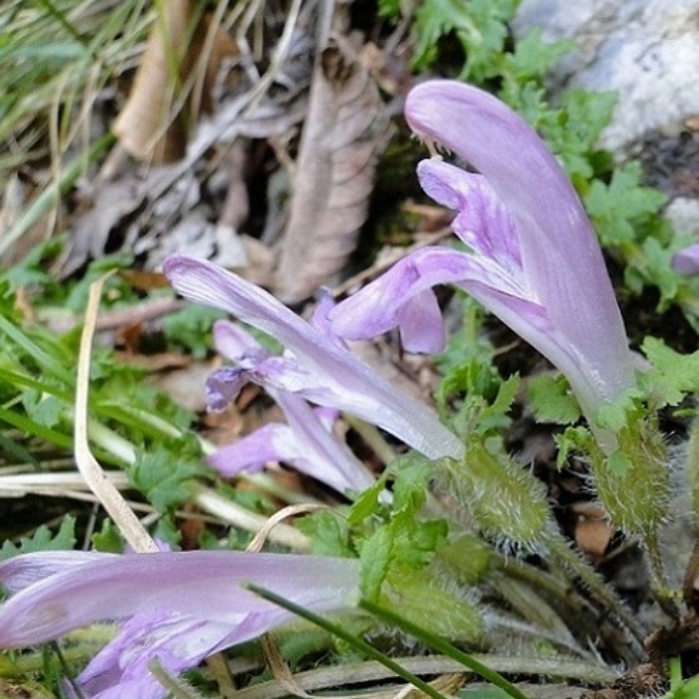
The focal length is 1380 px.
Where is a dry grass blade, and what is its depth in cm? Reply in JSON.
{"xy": [83, 446], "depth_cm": 15.2}
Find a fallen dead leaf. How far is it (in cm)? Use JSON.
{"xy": [330, 175], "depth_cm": 19.4}
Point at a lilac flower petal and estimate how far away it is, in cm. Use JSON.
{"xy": [166, 591], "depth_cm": 11.8}
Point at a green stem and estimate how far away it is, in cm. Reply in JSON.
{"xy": [373, 653], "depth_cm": 11.7}
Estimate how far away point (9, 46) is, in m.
0.233
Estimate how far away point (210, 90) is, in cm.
22.6
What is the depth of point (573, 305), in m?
0.124
